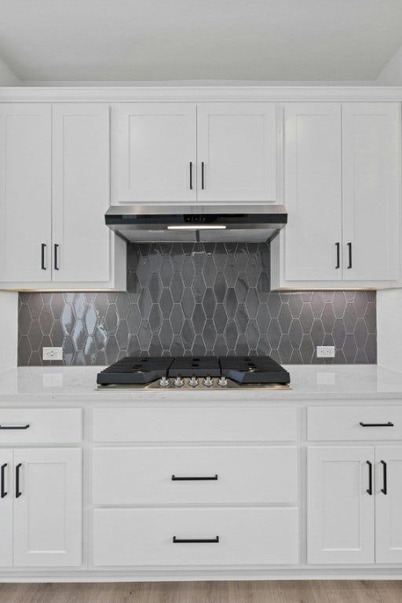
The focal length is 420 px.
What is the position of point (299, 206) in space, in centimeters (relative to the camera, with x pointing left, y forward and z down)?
(-54, 229, -51)

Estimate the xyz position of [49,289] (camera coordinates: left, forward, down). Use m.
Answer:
(0.84, 2.32, -0.07)

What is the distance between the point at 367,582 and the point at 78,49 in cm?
317

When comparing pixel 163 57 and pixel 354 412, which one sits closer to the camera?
pixel 354 412

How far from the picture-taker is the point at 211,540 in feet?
6.28

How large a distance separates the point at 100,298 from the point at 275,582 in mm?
1795

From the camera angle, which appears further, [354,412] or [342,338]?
[342,338]

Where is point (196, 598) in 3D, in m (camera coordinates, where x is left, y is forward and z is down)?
(0.02, 1.89, 1.33)

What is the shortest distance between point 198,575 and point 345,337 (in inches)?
61.5

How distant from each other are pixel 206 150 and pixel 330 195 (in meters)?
0.72

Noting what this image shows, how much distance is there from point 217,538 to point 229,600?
0.87 ft

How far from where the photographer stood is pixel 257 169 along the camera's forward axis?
2277mm

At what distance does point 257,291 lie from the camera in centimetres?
265

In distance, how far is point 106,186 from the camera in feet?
7.47

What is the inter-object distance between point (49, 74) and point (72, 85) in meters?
0.15

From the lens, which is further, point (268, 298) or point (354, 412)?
point (268, 298)

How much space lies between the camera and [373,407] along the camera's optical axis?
1.95 metres

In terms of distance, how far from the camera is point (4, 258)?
7.46ft

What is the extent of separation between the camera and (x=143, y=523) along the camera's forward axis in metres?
1.92

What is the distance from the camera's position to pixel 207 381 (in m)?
2.01

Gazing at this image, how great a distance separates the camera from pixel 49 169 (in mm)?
2270
